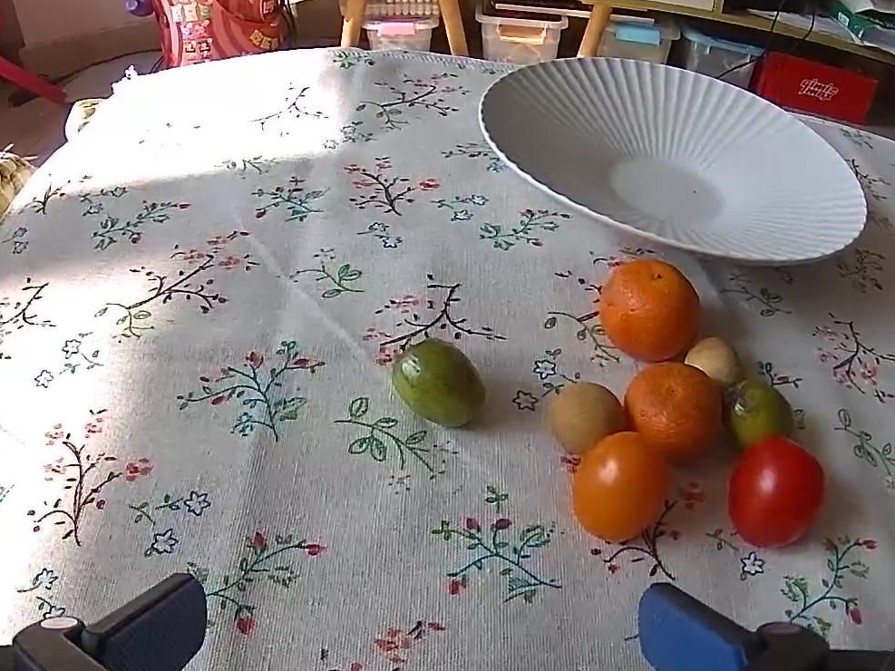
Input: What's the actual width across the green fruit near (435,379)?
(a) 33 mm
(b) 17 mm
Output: (a)
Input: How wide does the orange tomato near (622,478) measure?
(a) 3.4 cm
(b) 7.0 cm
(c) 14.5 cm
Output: (a)
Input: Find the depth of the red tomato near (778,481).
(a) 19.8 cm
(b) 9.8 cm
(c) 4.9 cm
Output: (a)
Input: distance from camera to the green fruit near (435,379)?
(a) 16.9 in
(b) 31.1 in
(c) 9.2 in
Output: (c)
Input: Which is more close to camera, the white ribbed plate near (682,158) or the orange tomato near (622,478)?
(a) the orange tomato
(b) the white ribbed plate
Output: (a)
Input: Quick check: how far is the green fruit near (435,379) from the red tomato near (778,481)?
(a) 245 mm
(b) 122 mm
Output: (b)
